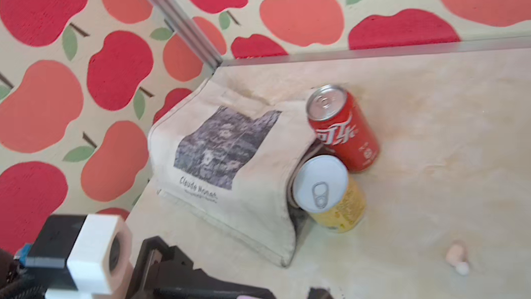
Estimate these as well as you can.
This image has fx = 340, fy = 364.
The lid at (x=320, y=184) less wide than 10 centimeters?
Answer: Yes.
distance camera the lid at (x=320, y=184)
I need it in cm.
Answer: 43.4 centimeters.
